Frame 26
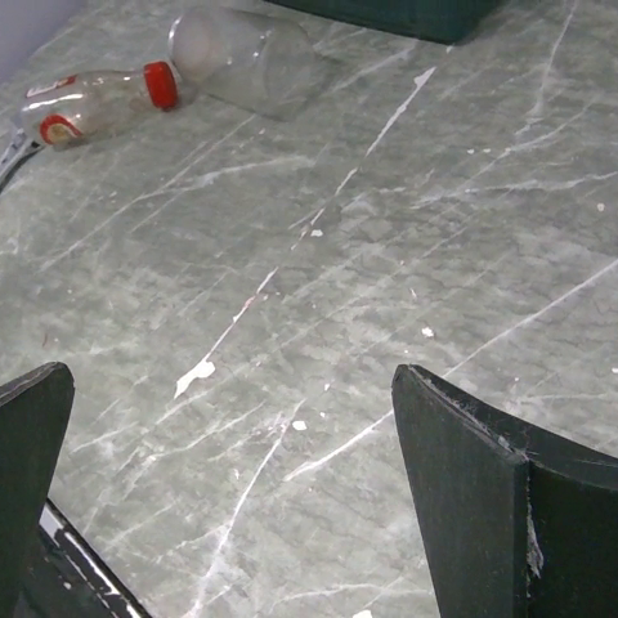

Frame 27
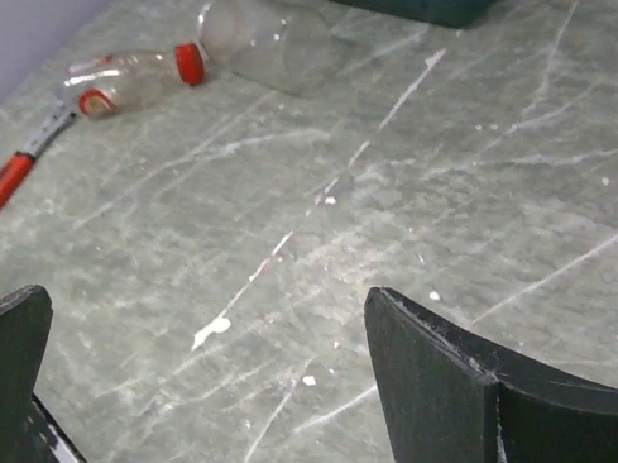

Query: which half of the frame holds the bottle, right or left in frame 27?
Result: left
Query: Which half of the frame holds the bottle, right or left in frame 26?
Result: left
